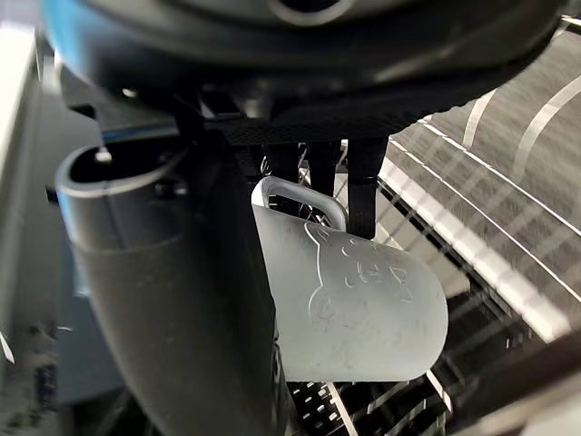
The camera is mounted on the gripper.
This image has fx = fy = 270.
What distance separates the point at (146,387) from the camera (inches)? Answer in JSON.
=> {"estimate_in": 2.1}
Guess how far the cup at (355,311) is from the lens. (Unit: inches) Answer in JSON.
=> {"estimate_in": 4.3}
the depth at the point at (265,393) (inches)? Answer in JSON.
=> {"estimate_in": 2.6}
